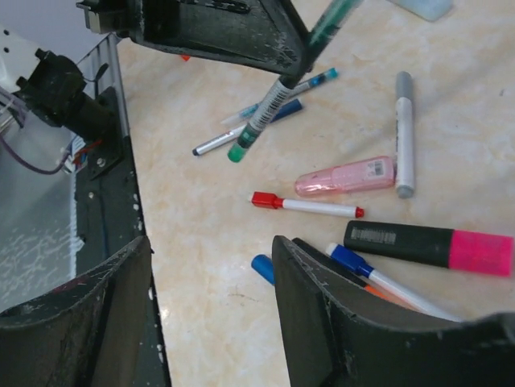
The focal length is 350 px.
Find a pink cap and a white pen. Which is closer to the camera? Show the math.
Pink cap: pixel (480, 253), depth ≈ 21.8 cm
White pen: pixel (405, 82), depth ≈ 30.8 cm
Comparison: 21.8 < 30.8
Closer: pink cap
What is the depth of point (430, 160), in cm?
27.6
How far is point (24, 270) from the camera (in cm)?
53.5
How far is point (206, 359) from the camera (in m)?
0.311
